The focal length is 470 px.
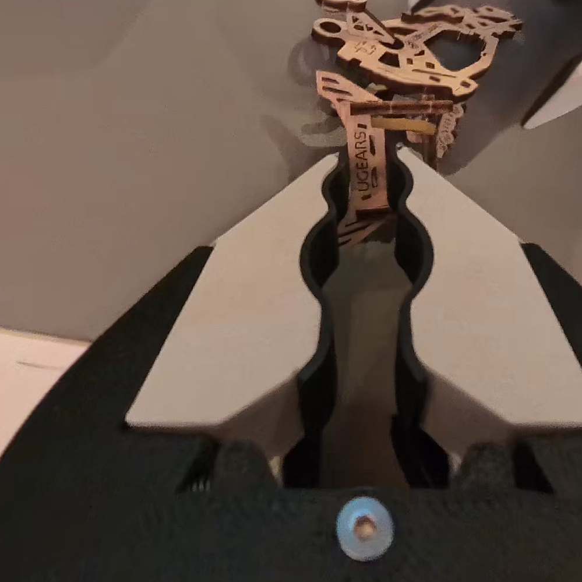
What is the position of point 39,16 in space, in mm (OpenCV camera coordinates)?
(-72, -82, 138)

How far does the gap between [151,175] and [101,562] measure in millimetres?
111

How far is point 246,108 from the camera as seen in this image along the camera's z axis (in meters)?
0.153

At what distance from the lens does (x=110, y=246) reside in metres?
0.143

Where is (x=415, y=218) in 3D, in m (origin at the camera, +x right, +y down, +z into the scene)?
(0.027, -0.016, 0.097)

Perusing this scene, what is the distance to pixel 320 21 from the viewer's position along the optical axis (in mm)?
154

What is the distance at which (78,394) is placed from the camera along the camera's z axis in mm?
76

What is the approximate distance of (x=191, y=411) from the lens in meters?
0.072

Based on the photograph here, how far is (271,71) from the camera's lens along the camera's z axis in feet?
0.510

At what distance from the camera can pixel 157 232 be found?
0.146m

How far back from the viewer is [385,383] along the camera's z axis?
16.5cm

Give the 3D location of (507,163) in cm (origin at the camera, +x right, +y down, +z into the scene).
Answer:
(9.3, -5.5, 18.2)

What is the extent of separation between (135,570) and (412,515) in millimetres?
28

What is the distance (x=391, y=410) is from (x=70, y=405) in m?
0.113

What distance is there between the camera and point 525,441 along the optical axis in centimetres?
6.2
